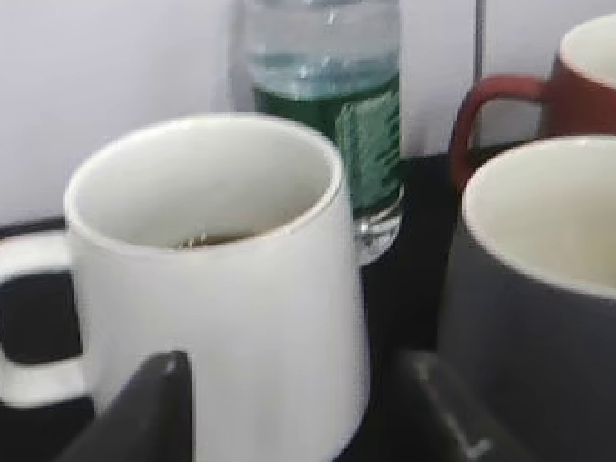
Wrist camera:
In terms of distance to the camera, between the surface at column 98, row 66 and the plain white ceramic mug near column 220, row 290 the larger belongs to the surface at column 98, row 66.
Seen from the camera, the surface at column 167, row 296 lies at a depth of 9 in.
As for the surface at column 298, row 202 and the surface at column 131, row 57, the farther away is the surface at column 131, row 57.
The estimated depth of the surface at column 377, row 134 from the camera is 13 in.
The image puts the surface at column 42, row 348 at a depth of 13 in.
